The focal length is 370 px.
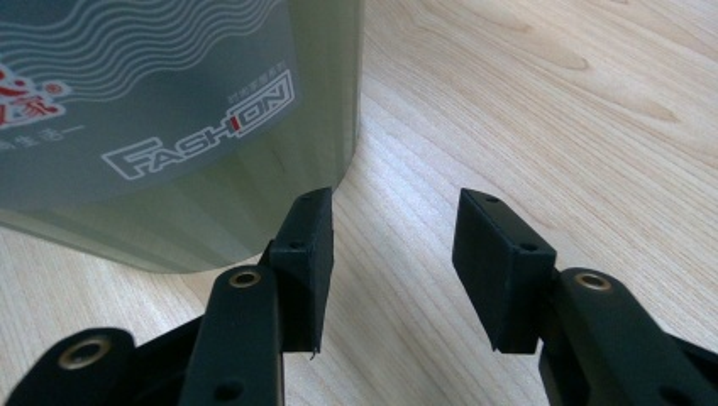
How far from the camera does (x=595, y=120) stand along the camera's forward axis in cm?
18.8

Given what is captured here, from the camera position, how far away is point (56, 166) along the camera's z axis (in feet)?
0.245

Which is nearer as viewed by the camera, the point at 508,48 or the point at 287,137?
the point at 287,137

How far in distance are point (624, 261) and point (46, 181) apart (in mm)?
197

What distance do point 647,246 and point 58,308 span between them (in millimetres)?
258

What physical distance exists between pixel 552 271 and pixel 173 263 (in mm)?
134

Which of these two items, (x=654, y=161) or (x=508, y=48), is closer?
(x=654, y=161)

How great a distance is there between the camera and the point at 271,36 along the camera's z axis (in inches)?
3.17

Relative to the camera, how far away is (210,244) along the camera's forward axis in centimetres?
13.8

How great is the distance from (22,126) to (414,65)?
0.188 m

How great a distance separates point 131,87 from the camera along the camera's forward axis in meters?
0.067

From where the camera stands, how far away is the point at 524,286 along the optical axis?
7.4 centimetres

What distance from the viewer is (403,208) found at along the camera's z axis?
173 mm

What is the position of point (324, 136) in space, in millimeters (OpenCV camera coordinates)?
(-12, -24, 132)

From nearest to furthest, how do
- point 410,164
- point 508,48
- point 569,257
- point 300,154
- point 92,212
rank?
point 92,212, point 300,154, point 569,257, point 410,164, point 508,48

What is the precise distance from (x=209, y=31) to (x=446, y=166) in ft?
0.440

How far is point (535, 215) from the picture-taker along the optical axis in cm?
16.7

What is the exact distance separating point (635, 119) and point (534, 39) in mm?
73

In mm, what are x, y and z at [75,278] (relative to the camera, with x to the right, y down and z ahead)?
(-130, 35, 167)

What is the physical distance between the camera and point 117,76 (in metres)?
0.064

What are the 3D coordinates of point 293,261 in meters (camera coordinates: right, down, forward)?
(-0.013, 0.012, 0.073)

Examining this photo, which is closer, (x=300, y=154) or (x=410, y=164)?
(x=300, y=154)

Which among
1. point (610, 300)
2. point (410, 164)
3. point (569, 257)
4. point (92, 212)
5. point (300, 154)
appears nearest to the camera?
point (610, 300)
